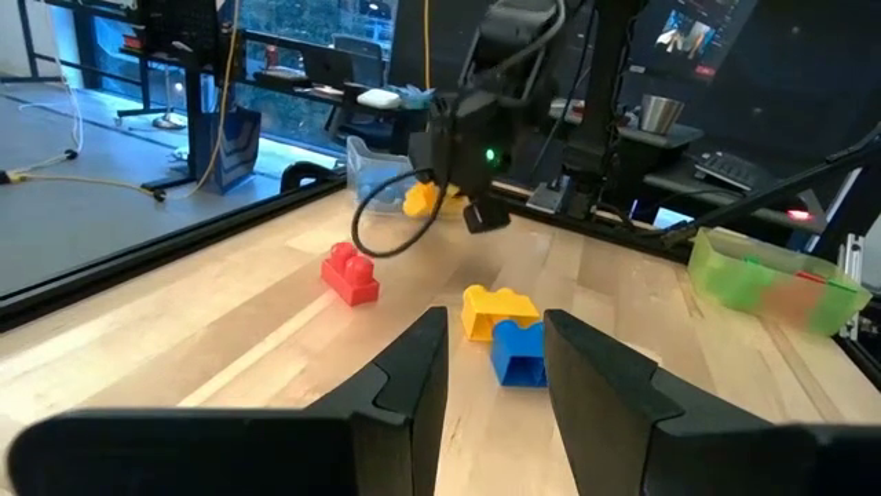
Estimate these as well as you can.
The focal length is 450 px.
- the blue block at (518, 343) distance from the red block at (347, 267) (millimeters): 175
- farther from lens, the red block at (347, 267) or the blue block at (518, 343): red block
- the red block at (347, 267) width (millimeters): 43
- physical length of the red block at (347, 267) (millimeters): 65
